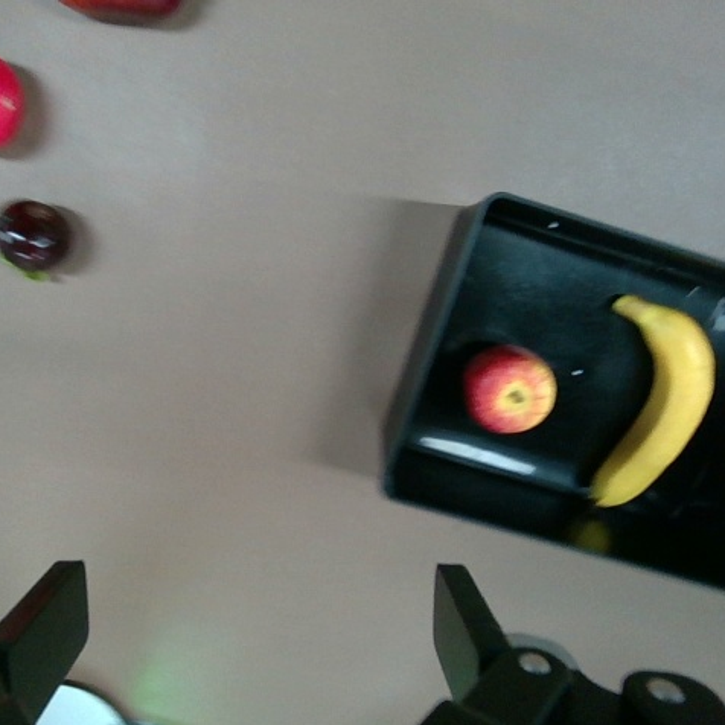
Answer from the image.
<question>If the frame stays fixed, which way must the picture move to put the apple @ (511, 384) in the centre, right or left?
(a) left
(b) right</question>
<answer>a</answer>
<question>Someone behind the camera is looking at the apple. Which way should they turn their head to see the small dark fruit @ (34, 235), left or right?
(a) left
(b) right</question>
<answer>a</answer>
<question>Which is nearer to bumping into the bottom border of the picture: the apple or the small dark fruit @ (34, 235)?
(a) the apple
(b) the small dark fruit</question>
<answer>a</answer>
